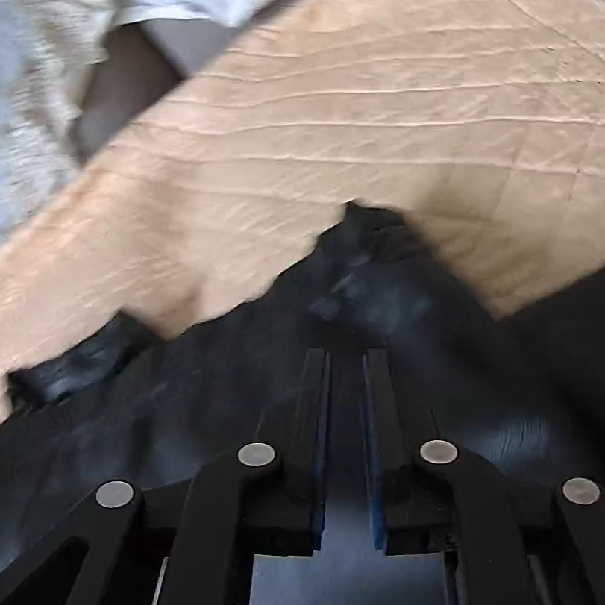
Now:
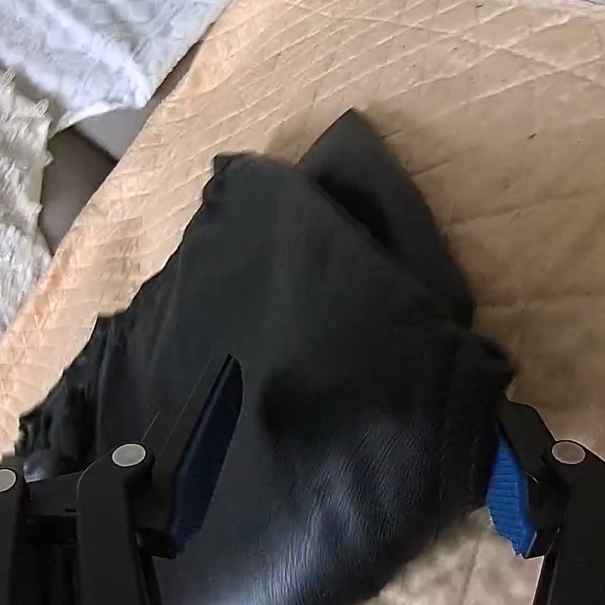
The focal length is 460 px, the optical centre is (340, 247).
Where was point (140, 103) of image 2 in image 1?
[232, 21]
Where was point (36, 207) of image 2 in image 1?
[74, 111]
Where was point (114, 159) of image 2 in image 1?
[179, 76]
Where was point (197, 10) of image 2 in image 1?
out of view
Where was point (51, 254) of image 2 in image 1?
[79, 167]
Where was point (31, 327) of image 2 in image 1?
[40, 241]
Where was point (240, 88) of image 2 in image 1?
[374, 54]
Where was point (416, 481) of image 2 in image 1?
out of view
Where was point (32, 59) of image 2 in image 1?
out of view
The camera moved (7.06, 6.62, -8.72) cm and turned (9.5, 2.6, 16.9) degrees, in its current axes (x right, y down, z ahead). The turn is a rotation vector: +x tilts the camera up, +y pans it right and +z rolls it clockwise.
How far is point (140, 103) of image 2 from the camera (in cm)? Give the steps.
In image 1: (232, 21)
Lens distortion: too large to triangulate
Depth by eye ≈ 48.9 cm
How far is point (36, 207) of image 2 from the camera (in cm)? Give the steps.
In image 1: (74, 111)
Lens distortion: too large to triangulate
Depth by eye ≈ 49.9 cm
